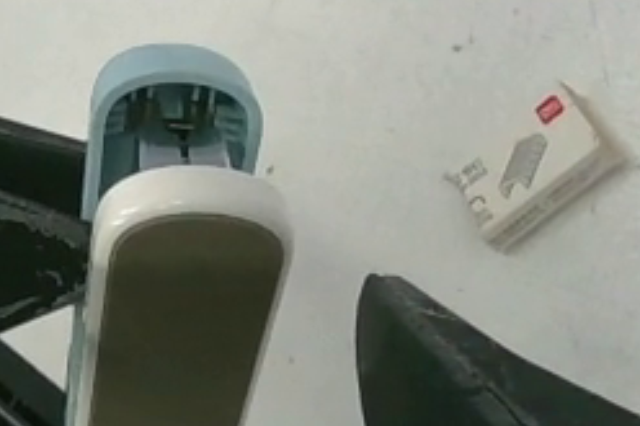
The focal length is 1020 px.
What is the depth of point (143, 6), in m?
0.528
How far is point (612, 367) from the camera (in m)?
0.322
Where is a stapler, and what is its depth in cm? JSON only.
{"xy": [189, 231], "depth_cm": 14.1}
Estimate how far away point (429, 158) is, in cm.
38.7
